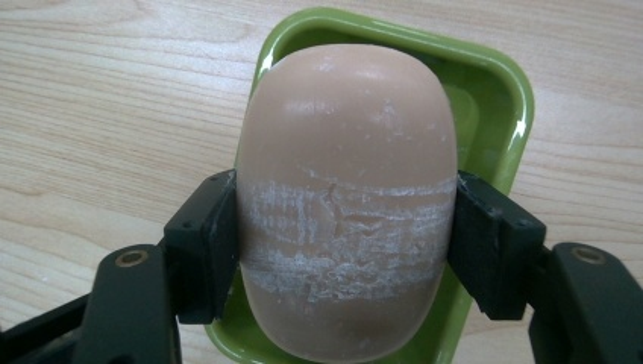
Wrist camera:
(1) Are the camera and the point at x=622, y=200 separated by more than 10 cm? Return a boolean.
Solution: True
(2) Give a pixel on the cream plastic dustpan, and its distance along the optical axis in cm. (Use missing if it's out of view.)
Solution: missing
